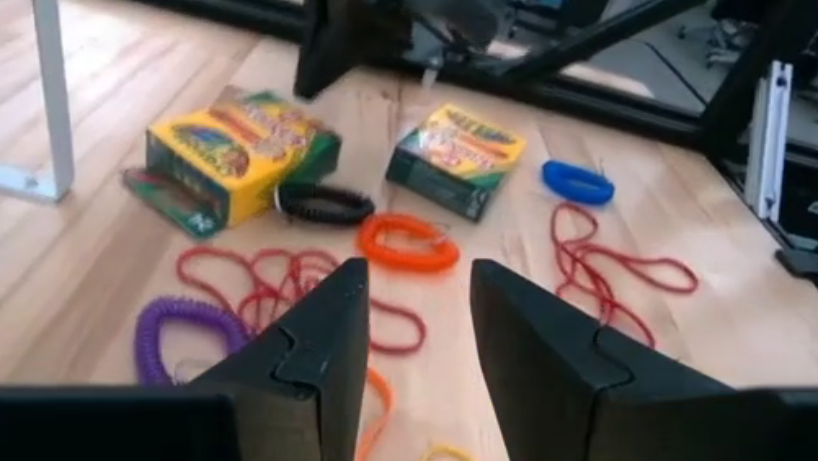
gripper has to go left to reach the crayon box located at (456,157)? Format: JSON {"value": false}
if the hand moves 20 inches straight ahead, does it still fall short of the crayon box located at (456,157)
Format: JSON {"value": false}
